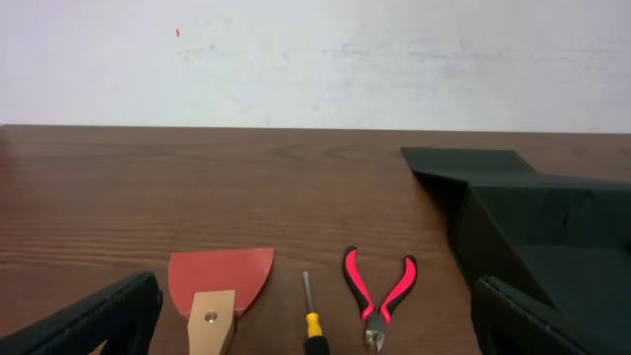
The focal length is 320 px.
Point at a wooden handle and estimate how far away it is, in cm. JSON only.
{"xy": [211, 319], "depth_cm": 25.6}
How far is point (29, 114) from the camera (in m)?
0.632
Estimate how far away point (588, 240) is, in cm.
35.4
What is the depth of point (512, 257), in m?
0.252
